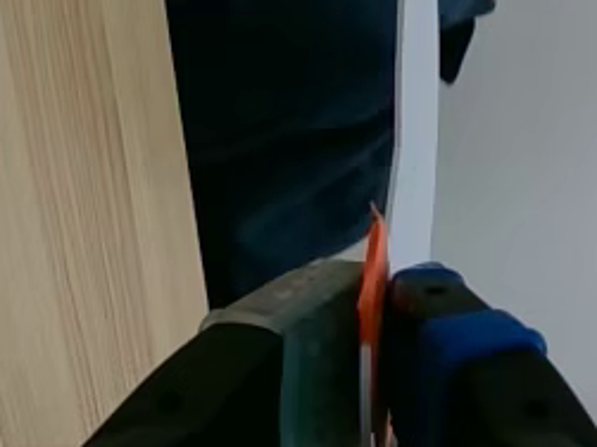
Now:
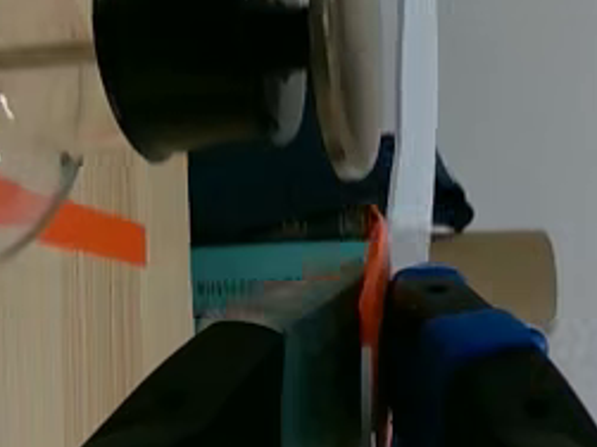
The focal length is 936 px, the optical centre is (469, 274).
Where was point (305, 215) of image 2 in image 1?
out of view
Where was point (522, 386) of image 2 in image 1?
on the gripper
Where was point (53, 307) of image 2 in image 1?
out of view
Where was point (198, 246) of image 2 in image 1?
out of view
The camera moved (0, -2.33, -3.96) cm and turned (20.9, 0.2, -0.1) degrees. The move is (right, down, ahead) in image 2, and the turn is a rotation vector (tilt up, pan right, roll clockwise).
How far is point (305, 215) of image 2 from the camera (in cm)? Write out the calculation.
In image 1: out of view, so can't triangulate
Depth by eye: about 57.1 cm
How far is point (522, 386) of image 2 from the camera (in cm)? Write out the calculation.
In image 1: it moves with the camera, so can't triangulate
Depth by eye: about 9.7 cm
